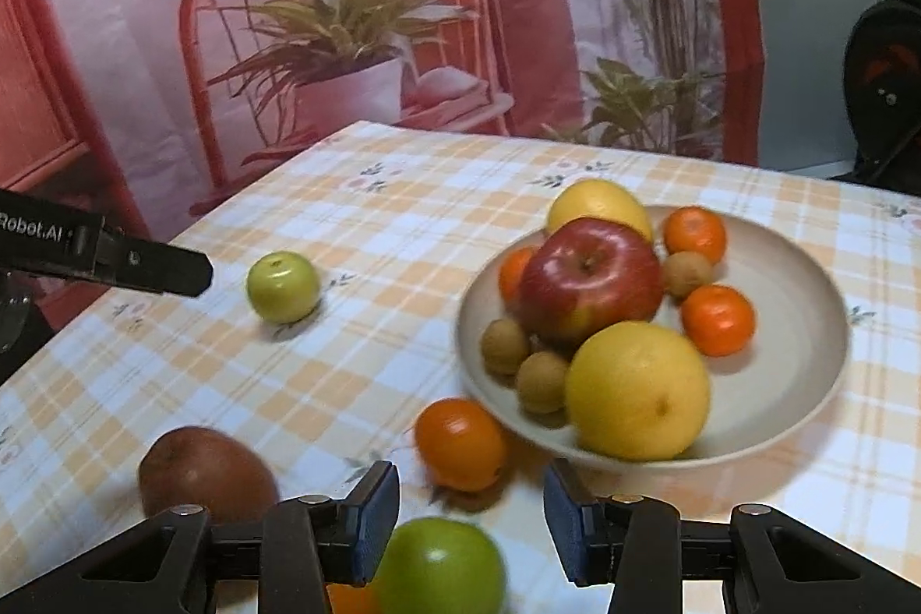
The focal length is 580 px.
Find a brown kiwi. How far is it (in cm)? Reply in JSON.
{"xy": [206, 474], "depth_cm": 20.4}
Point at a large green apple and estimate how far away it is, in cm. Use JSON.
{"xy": [440, 576], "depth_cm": 16.3}
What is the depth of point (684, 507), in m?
0.212
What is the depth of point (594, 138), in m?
0.859
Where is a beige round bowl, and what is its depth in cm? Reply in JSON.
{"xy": [810, 322], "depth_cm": 25.9}
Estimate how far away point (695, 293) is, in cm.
26.2
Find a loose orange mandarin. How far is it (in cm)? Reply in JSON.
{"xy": [461, 443], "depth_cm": 22.5}
